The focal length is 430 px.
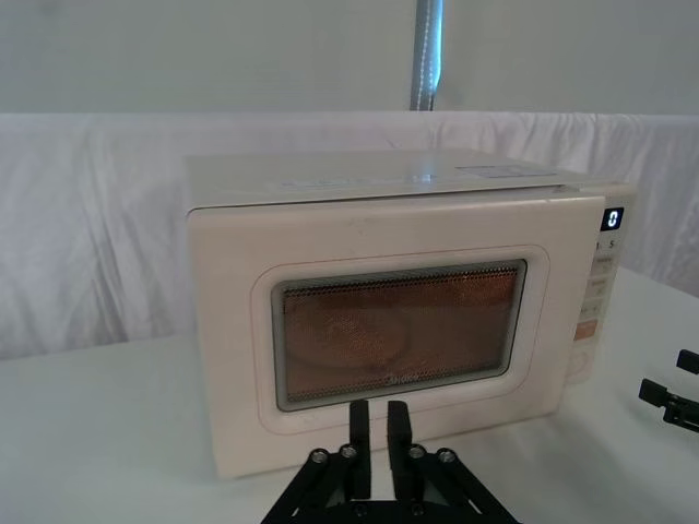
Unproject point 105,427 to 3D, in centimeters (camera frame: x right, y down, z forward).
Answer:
(-26.3, 17.5, 45.6)

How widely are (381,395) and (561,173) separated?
0.323m

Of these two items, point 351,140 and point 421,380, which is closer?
point 421,380

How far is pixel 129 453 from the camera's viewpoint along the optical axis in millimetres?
424

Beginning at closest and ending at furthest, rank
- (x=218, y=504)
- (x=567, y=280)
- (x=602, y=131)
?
(x=218, y=504), (x=567, y=280), (x=602, y=131)

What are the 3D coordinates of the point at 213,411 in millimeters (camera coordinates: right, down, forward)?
(-111, 118, 344)

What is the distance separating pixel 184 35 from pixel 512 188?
686mm

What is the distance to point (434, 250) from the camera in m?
0.352

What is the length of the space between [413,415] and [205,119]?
490mm

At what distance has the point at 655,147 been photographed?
929 mm

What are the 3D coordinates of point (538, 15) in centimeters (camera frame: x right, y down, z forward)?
(43.8, -58.2, 100.9)

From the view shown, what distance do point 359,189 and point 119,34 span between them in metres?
0.656

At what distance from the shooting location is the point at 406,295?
14.48 inches

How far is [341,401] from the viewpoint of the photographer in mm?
391

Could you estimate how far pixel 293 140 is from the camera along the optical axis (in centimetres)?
66.0

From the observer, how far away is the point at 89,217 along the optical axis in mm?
602

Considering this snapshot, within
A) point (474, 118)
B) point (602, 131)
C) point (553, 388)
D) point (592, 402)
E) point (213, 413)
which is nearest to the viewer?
point (213, 413)

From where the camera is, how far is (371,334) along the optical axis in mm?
373

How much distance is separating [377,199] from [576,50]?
102.0cm

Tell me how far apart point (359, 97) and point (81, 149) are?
559 mm

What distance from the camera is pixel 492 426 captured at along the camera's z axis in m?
0.463

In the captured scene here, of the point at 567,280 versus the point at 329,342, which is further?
the point at 567,280
